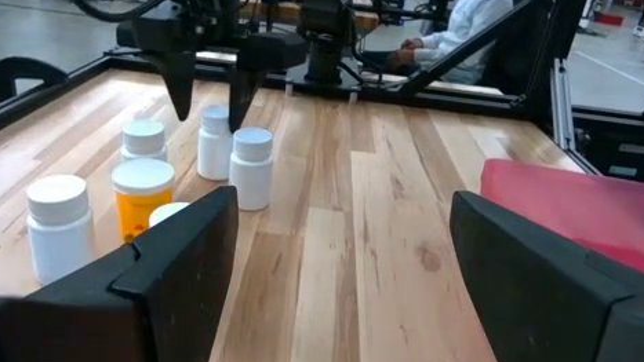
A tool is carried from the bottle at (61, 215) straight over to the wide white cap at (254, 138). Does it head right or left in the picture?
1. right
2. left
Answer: 1
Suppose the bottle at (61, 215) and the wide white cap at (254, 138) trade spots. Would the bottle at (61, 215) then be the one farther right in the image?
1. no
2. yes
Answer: 2
